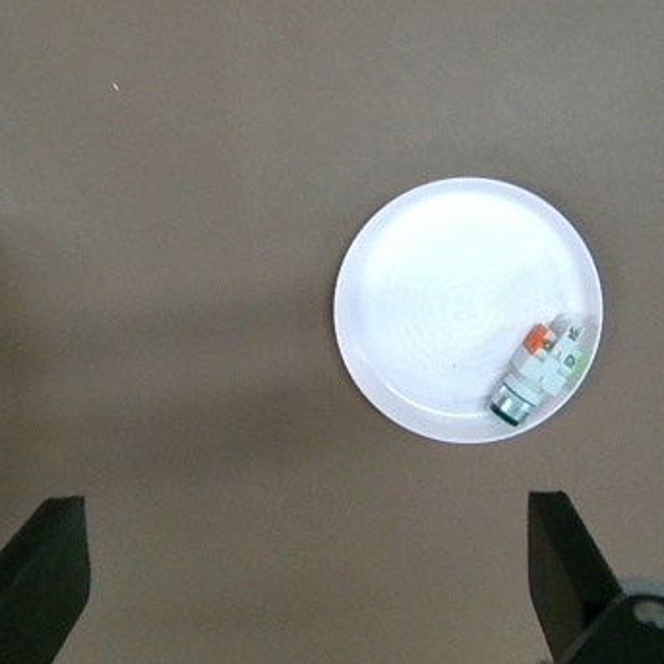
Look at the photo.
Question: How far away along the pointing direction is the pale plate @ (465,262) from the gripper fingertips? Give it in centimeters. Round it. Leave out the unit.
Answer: 37

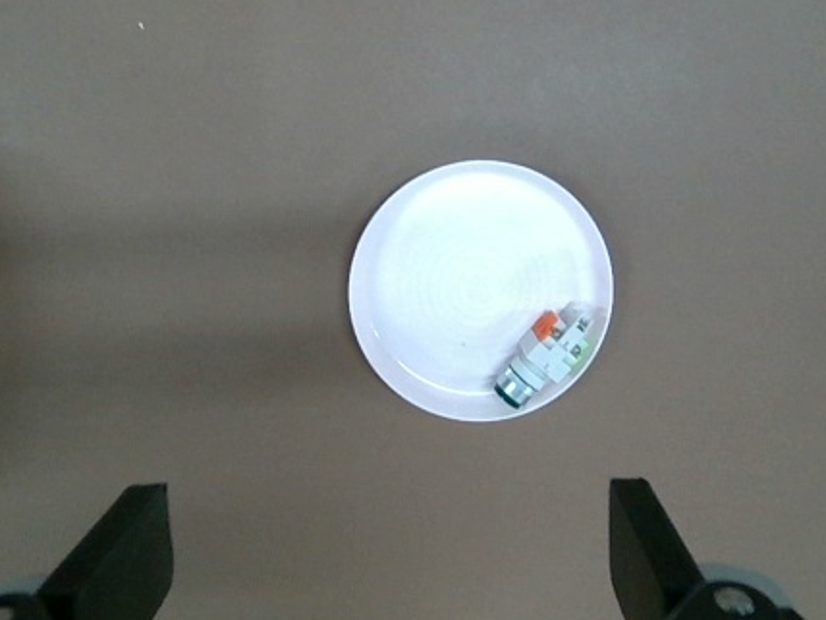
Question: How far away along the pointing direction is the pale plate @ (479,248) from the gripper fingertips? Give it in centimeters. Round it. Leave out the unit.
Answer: 37

